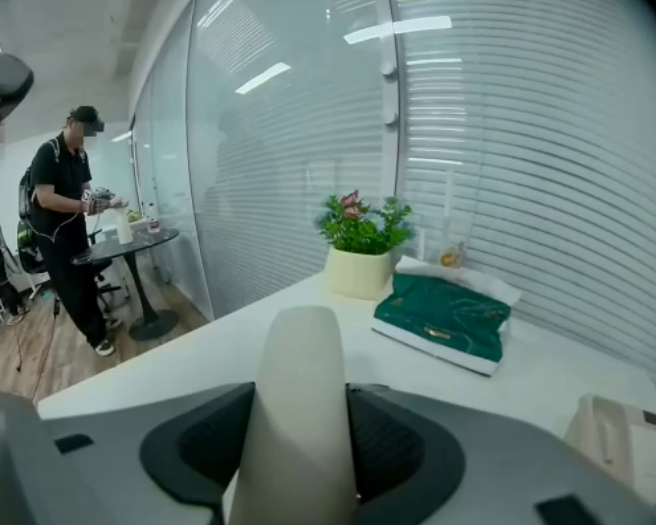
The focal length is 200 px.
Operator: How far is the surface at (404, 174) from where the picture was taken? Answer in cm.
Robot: 40.2
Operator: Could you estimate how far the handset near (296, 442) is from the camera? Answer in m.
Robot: 0.062
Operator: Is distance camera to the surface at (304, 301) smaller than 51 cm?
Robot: Yes
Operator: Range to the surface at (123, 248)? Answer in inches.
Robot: 32.1
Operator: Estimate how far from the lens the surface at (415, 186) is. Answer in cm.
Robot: 39.9
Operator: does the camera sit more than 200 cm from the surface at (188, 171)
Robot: No
